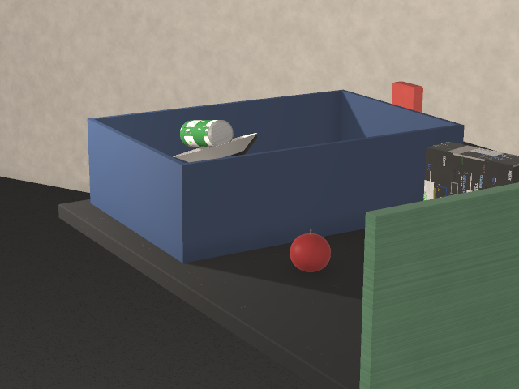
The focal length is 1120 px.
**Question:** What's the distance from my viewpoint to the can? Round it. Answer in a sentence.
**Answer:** The can sits about 2.1m away.

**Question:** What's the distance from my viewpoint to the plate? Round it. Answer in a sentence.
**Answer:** The plate sits about 2.0m away.

